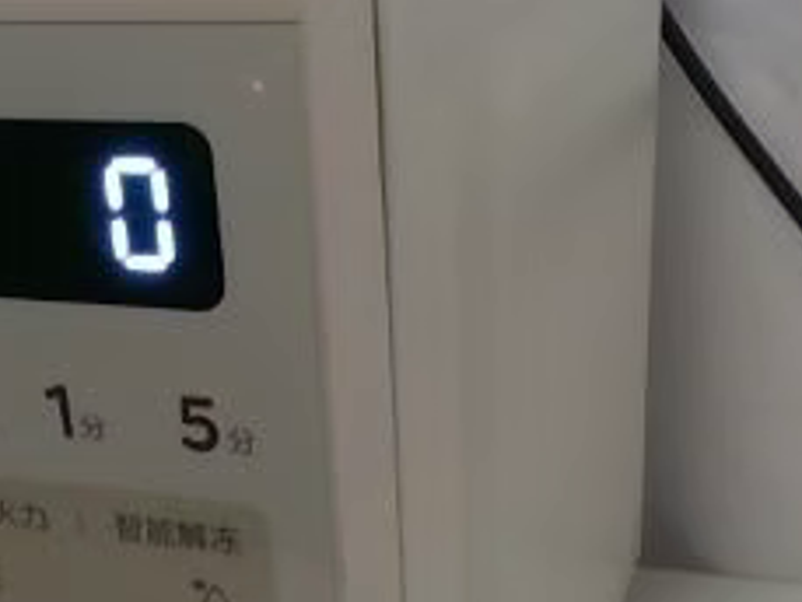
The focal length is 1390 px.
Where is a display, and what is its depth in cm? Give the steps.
Pixel: (36, 215)
Opposite edges: (32, 299), (37, 120)
Size in pixels = √((37 - 32)² + (299 - 120)²) = 179 px
Real size ≈ 2.3 cm
Distance from the camera = focal length · real size / size in pixels = 1390 · 2.3 / 179 = 17.9 cm
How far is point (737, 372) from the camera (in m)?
0.469
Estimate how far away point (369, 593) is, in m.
0.190
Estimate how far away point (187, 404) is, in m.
0.179
